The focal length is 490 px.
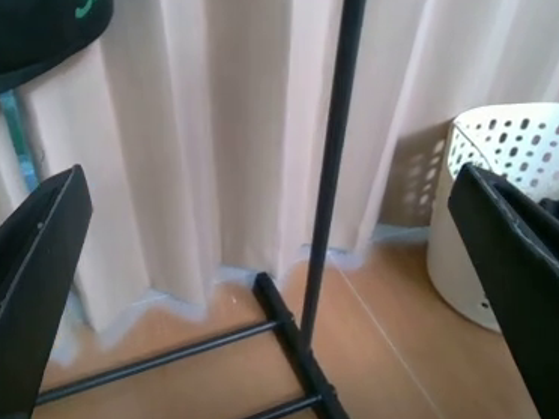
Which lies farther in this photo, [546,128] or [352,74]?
[546,128]

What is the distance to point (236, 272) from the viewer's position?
1066mm

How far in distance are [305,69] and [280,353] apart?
52.4 centimetres

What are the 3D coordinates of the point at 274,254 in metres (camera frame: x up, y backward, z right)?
(-0.091, -0.998, -0.014)

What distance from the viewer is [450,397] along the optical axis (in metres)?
0.90

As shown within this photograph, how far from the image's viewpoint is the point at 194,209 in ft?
2.69

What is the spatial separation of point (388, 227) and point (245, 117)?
536 mm

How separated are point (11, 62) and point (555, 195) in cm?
111.2

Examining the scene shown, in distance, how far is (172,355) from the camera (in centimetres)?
90.2

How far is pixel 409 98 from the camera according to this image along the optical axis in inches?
37.48

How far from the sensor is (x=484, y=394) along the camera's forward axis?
908mm

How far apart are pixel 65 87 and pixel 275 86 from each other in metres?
0.30

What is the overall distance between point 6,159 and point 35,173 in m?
0.04

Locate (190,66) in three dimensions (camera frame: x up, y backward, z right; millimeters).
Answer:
(207, -699, -131)

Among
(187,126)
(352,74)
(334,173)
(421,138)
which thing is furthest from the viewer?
(421,138)

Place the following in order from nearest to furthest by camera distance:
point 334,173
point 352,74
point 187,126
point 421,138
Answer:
point 352,74
point 334,173
point 187,126
point 421,138

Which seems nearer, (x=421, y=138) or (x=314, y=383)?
(x=314, y=383)

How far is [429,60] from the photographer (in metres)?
0.90

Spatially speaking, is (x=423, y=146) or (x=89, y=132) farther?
(x=423, y=146)

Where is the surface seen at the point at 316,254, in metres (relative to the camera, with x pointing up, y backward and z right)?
(-0.066, -0.728, 0.052)

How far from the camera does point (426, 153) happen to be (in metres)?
1.05

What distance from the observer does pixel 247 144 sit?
0.84m

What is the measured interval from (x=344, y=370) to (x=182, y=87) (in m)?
0.59
